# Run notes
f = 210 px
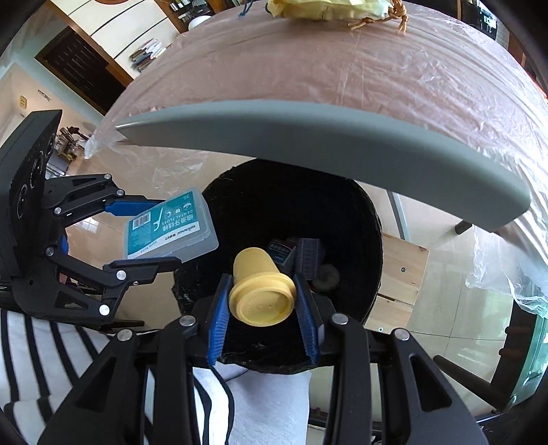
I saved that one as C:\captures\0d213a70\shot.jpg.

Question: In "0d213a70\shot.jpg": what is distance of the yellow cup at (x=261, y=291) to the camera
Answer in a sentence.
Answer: It's about 3.8 in away.

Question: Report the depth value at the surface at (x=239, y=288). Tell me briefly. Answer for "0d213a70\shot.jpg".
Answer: Estimated at 3.9 in.

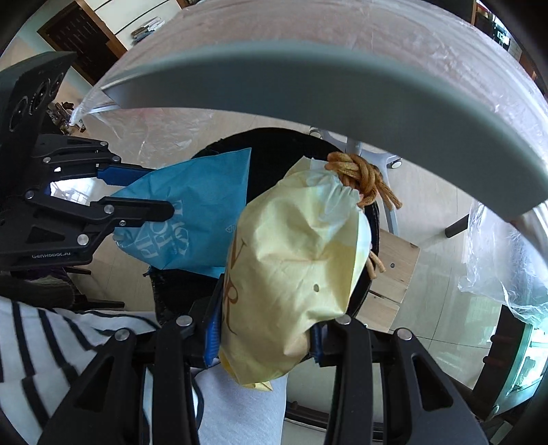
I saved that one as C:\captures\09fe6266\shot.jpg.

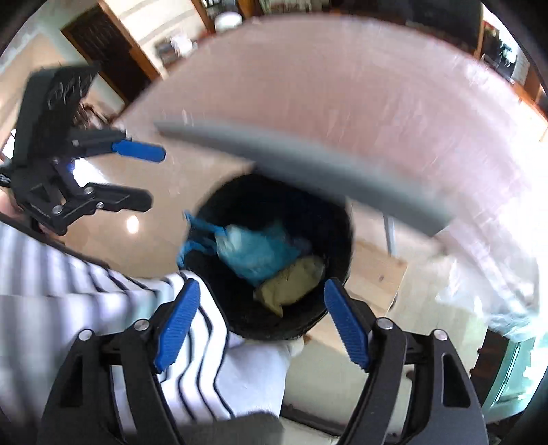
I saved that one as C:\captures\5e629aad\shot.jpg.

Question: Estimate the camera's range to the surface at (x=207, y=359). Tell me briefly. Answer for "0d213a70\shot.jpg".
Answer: Approximately 2.4 in.

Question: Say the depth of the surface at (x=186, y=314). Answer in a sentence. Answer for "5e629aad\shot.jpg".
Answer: The surface at (x=186, y=314) sits about 3.6 in away.

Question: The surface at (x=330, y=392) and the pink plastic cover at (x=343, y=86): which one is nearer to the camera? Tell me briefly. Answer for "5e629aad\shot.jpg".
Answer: Going with the pink plastic cover at (x=343, y=86).

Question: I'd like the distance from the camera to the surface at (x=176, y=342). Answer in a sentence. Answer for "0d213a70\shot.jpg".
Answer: I'd say 2.5 in.

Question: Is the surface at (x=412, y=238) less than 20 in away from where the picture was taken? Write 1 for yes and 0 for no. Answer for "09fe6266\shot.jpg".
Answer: 0

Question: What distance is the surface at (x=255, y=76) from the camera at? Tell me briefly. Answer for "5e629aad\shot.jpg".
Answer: 8.6 in from the camera.

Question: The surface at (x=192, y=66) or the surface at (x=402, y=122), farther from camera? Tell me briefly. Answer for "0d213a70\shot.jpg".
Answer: Looks like the surface at (x=192, y=66).

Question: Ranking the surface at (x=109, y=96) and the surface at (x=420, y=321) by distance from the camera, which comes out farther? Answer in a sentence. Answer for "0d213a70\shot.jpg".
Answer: The surface at (x=109, y=96) is further away.

